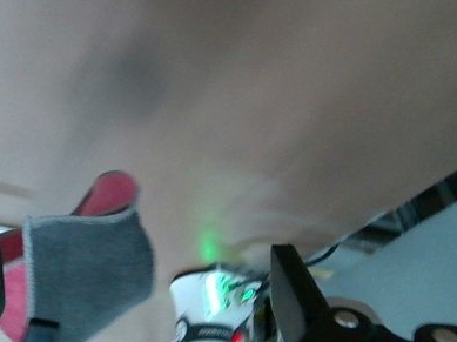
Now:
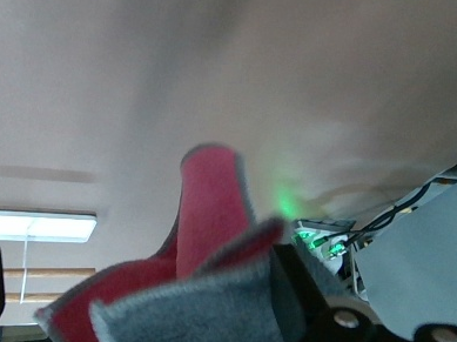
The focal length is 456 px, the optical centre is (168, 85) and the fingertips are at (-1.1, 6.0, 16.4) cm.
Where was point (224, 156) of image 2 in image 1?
[126, 185]
